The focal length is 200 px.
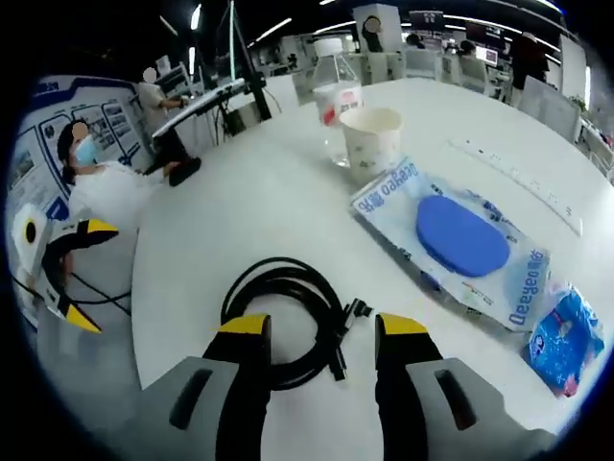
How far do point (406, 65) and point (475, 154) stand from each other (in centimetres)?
279.0

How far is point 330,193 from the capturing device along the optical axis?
24.5cm

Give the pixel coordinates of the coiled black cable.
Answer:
(286,314)

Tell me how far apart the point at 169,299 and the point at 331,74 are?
329mm

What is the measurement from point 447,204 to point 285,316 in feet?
0.62

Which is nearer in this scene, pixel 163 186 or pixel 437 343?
pixel 437 343

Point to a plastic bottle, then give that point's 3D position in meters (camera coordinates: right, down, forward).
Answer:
(333, 101), at (0.017, -0.141, 0.203)

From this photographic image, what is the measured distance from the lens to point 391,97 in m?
0.49

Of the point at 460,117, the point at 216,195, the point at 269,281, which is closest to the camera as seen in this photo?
the point at 269,281

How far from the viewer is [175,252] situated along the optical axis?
239 mm

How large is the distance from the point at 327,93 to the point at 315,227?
15.6 centimetres

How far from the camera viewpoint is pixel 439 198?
18.7cm

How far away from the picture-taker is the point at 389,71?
2533 millimetres

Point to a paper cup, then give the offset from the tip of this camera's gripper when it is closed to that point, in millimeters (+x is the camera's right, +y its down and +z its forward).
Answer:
[370,142], offset (39, -134, 53)

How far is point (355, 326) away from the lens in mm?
139

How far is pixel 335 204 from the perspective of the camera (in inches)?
9.12

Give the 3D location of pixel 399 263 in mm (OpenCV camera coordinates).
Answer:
(71, 35, 165)

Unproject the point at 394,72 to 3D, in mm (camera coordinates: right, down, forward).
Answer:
(1204, -2385, 2369)

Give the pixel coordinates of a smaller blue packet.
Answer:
(566, 336)

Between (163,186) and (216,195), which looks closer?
(216,195)

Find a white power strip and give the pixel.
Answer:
[518,181]

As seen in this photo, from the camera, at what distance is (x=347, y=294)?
15.9 cm
